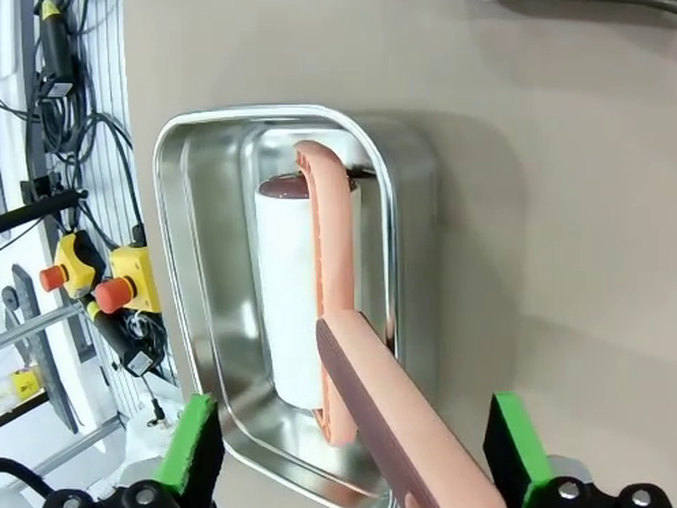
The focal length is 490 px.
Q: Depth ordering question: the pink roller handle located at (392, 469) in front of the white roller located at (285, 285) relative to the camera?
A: yes
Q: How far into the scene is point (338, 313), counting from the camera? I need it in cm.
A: about 18 centimetres
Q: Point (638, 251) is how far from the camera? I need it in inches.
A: about 6 inches
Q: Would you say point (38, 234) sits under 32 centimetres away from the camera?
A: no
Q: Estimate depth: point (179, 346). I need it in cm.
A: about 37 centimetres
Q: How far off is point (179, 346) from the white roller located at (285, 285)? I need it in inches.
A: about 8 inches
